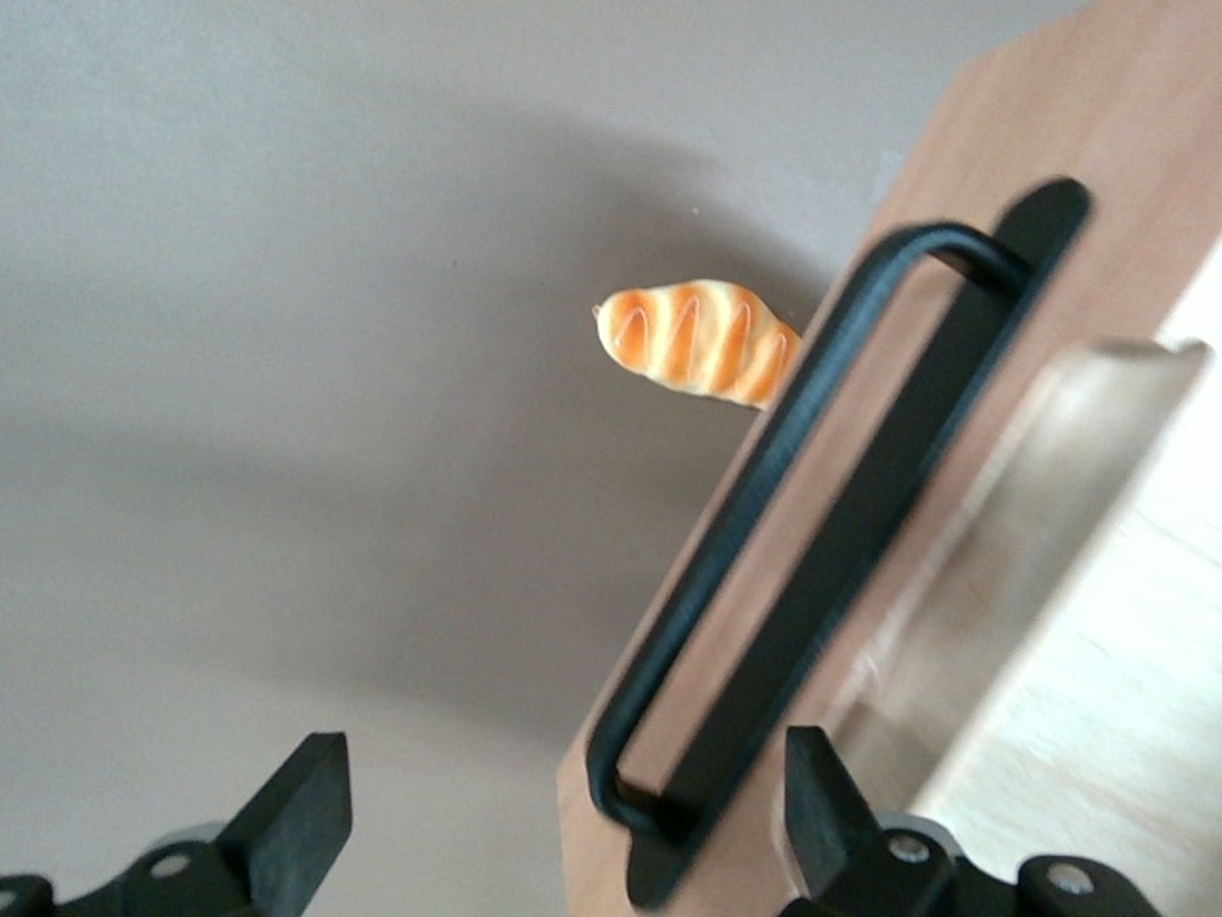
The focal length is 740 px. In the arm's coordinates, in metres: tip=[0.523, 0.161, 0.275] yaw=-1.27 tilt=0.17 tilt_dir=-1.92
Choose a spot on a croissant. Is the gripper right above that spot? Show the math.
Croissant: at (695, 341)
Going straight down, the gripper lands at: (526, 435)
Offset right in the picture: about 0.087 m
Offset up in the picture: about 0.056 m
Picture right, in the arm's axes = (cos(yaw), sin(yaw)) = (cos(-1.27), sin(-1.27)) = (0.296, -0.955)
Picture up, in the arm's axes = (-sin(yaw), cos(yaw)) = (0.955, 0.296)
Move = offset right * picture right + offset up * picture up = 0.087 * (0.296, -0.955) + 0.056 * (0.955, 0.296) = (0.079, -0.067) m
New position = tip + move = (0.523, 0.161) + (0.079, -0.067) = (0.602, 0.094) m
Length of the move = sqrt(0.079^2 + (-0.067)^2) = 0.104 m
Lined up (within 0.02 m)? 0.104 >= 0.02, so no
